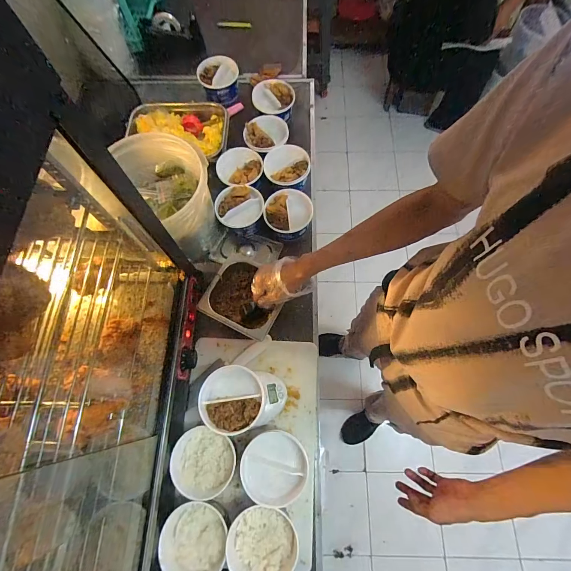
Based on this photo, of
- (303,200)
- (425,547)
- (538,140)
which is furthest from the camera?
(425,547)

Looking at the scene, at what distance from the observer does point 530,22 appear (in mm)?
1696

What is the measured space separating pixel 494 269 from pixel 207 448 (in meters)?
0.612

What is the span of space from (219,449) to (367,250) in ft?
1.620

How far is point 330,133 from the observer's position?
1.961 meters

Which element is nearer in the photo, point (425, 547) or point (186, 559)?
point (186, 559)

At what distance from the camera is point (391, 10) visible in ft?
6.095

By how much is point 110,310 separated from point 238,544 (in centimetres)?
51.8

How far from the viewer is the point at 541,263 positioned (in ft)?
0.761

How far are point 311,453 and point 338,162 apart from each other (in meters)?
1.733

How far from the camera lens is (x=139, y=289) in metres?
0.668

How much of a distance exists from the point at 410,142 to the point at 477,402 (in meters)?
1.879

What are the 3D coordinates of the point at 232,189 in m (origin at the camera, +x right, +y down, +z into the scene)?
(-0.141, -0.256, 0.817)

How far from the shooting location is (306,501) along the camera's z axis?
61.4cm

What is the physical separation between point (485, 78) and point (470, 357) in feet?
7.576

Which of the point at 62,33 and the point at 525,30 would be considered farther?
the point at 525,30

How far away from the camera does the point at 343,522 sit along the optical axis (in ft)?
4.110

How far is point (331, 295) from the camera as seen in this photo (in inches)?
59.66

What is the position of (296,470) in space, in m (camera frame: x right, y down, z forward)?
(0.023, 0.359, 0.583)

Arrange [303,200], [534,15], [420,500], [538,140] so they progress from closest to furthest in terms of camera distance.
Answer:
1. [538,140]
2. [420,500]
3. [303,200]
4. [534,15]

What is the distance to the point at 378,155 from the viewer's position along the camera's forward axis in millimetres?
1976

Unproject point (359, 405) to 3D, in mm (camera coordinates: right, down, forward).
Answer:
(348, 559, 1392)

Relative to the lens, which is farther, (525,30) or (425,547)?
(525,30)
